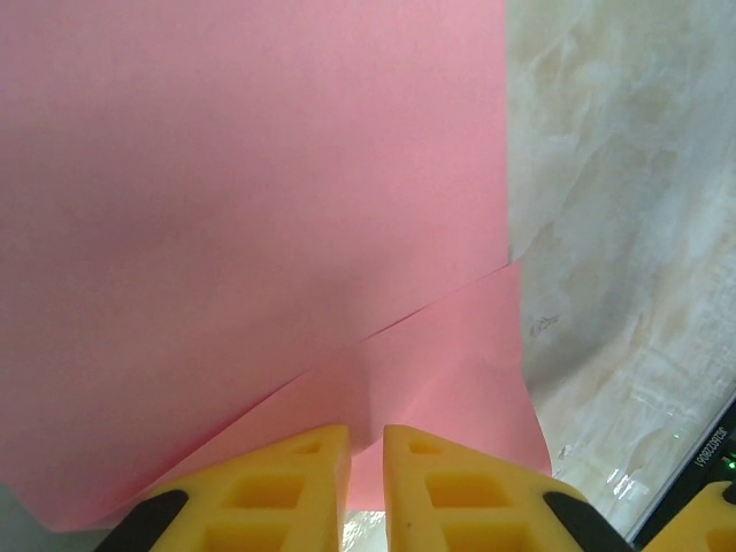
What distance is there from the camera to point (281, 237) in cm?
6.9

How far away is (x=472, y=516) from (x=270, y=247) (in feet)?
0.15

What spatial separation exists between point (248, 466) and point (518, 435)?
0.10 meters

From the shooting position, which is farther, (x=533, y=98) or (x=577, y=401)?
(x=577, y=401)

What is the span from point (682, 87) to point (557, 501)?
0.14 m

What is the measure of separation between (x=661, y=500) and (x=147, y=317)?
1.184 ft

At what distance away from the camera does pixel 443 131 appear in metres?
0.08

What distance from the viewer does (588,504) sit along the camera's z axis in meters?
0.06

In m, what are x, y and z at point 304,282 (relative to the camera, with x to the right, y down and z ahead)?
(-0.009, 0.000, 0.075)

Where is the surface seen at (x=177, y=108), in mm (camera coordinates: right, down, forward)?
(-23, -21, 56)

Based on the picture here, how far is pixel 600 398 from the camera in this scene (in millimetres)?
176

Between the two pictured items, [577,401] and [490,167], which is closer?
[490,167]

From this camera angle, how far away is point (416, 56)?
2.95 inches

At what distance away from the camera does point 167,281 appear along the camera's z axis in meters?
0.06

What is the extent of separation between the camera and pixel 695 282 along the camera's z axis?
202 mm

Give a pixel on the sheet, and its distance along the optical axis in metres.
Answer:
(231, 207), 0.063 metres

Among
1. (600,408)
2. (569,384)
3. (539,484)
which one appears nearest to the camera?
(539,484)

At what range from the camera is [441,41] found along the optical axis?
7.7cm
